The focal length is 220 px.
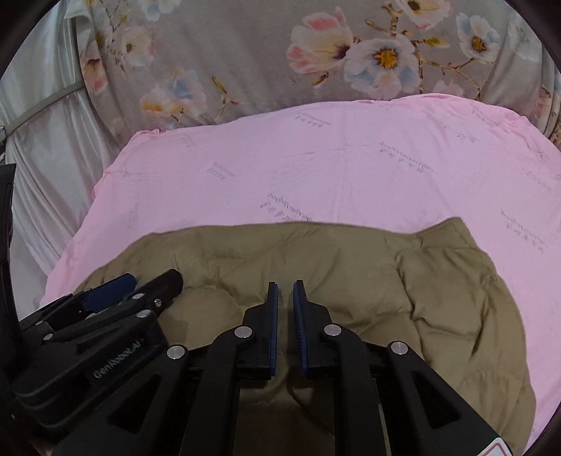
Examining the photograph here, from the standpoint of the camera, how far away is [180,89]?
1.679ft

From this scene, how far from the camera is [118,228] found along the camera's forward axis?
1.237 ft

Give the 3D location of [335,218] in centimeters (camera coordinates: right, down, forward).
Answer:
(6.4, -2.2, 25.4)

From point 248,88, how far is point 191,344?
636 millimetres

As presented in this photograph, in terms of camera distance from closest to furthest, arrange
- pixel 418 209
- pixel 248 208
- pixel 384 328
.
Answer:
pixel 384 328, pixel 418 209, pixel 248 208

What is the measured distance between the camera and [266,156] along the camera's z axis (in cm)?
41.1

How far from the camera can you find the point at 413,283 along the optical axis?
0.358 ft

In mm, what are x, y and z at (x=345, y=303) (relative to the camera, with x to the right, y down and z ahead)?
(34, 36, 107)

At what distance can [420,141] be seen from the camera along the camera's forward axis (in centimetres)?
31.8

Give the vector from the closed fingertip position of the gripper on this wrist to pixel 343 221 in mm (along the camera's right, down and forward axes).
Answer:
(71, -54, 116)

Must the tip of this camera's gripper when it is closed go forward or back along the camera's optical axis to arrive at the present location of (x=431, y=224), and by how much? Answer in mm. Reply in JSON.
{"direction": "forward", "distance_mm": 77}

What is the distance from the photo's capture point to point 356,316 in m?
0.10

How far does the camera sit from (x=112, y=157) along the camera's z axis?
0.57 metres

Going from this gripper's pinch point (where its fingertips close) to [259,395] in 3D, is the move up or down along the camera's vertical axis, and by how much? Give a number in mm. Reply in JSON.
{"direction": "down", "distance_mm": 39}

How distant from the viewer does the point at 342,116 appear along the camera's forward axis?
1.407ft

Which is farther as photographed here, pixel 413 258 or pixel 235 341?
pixel 413 258

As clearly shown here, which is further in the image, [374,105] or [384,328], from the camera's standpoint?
[374,105]

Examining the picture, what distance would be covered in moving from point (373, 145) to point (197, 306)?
0.37 meters

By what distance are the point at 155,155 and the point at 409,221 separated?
617 mm

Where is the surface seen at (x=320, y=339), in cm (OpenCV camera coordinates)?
(1.5, 3.9, 7.4)

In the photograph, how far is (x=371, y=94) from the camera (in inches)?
18.98

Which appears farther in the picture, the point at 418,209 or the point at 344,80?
the point at 344,80

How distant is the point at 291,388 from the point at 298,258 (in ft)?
0.25

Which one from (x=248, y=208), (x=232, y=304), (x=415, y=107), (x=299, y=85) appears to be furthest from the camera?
(x=299, y=85)

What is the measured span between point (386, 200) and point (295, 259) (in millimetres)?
182

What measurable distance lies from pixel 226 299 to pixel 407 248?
0.12 metres

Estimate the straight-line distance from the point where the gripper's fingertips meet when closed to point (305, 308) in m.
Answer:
0.04
